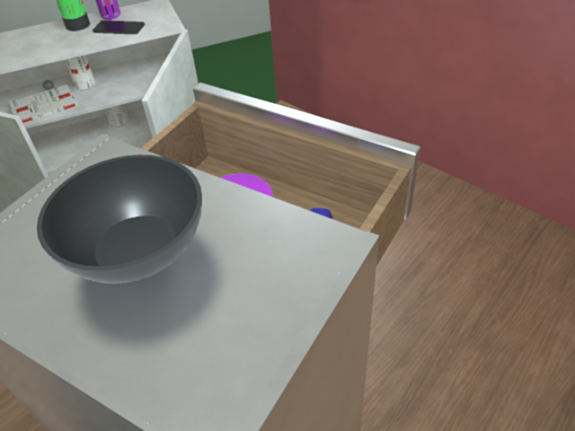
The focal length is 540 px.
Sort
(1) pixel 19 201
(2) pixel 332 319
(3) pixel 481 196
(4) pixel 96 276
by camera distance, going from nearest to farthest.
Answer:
(4) pixel 96 276 < (2) pixel 332 319 < (1) pixel 19 201 < (3) pixel 481 196

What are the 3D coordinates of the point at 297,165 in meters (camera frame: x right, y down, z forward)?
(0.010, -0.047, 0.512)

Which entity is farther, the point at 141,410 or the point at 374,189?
the point at 374,189

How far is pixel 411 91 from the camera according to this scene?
90.3 cm

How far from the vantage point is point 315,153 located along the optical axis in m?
0.489

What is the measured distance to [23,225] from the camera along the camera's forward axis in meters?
0.392

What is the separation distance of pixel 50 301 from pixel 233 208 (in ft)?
0.442

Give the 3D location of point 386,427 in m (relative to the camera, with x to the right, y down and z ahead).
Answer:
(0.118, 0.254, 0.646)

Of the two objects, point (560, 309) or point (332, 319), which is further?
point (560, 309)

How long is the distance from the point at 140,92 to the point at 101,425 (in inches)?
61.57

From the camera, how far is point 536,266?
80.1 centimetres

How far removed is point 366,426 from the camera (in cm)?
64.8

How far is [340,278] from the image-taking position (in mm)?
342

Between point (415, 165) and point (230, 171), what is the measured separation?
195 mm

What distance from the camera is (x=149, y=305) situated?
0.336 meters

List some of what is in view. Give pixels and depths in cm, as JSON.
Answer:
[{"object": "bowl", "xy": [121, 218], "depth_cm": 38.4}]

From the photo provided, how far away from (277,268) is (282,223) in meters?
0.041

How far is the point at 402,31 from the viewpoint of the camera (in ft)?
2.776
